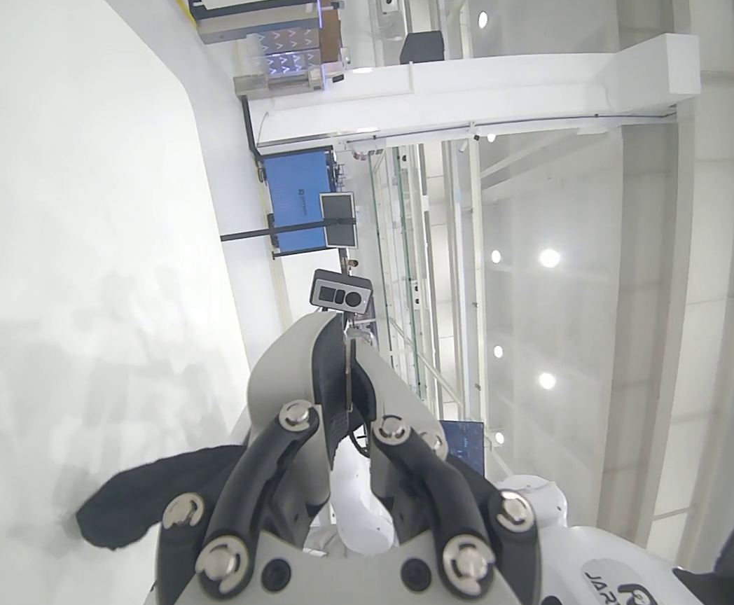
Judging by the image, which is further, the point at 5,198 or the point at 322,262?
the point at 322,262

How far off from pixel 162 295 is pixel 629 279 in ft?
16.82

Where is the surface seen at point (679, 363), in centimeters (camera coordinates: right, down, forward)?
(349.4, 66.5, 368.0)

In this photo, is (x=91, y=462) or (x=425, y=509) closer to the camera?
(x=425, y=509)

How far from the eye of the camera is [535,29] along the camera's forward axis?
13.809ft

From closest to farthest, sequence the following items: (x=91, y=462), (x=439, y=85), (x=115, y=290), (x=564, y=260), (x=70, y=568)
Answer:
1. (x=70, y=568)
2. (x=91, y=462)
3. (x=115, y=290)
4. (x=439, y=85)
5. (x=564, y=260)

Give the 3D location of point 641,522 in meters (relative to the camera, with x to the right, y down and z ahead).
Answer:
(3.551, 2.783, 3.946)

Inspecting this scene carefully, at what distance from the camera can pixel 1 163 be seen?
0.686ft

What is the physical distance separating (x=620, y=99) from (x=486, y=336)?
11.315ft

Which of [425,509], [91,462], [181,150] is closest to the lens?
[425,509]

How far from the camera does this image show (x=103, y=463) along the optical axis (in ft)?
0.82

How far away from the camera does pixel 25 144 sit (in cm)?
23.2

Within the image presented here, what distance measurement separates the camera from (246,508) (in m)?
0.06

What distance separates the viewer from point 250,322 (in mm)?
3370

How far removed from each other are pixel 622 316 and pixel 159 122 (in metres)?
5.11

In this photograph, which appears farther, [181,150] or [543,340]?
[543,340]

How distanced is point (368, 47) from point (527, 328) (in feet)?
14.57

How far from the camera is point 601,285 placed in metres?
4.29

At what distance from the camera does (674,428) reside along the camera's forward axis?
146.61 inches

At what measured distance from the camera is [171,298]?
16.72 inches

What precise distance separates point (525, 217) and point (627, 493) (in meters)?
4.02

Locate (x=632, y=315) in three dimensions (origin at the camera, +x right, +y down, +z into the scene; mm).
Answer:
(3284, 150, 4187)

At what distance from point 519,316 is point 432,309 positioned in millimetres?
1535
